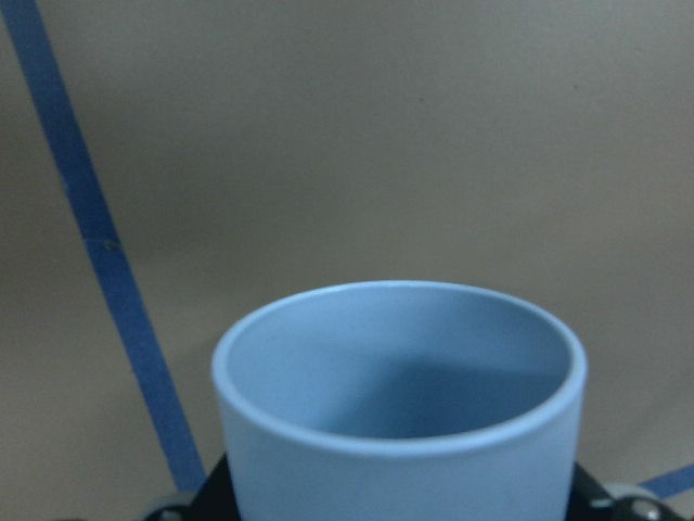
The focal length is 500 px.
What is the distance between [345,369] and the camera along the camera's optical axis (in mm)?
198

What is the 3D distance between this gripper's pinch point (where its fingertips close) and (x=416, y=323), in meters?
0.051

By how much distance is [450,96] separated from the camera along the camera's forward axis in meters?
0.165

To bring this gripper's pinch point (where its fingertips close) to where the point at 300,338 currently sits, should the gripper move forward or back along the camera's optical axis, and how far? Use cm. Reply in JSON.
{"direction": "forward", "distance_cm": 3.2}

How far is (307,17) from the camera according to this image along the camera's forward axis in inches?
6.15

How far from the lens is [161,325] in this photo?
159mm

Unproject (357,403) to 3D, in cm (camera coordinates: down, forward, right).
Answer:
(5.5, 19.8, 0.4)

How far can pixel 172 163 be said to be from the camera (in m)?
0.155

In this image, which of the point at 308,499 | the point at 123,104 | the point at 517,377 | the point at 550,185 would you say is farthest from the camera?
the point at 517,377

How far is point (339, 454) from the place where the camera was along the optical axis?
0.354 ft

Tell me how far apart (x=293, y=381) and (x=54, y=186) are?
10.0 centimetres

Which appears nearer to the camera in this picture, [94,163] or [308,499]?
[308,499]

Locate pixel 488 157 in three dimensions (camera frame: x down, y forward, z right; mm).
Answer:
(-35, 169, 47)

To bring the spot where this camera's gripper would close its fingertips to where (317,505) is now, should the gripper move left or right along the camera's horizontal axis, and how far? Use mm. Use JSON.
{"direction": "left", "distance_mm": 19}

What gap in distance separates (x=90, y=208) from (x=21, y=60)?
1.83 inches

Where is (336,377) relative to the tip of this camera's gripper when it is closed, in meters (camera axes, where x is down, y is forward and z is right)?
(-0.013, 0.035, -0.017)

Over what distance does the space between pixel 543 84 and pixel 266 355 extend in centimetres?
13.3

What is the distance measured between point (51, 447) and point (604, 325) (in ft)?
0.626

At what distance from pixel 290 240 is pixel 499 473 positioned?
0.090 meters

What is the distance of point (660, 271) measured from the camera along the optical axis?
0.596ft

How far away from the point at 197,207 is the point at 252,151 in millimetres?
24

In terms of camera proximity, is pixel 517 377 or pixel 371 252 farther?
pixel 517 377

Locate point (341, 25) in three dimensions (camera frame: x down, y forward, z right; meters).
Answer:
(-0.074, 0.158, -0.002)

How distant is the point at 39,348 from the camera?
155 millimetres

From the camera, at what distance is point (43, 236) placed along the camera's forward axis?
152mm

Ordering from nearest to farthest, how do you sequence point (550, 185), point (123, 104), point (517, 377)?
point (123, 104) < point (550, 185) < point (517, 377)

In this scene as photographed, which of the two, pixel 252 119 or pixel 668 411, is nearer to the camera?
pixel 252 119
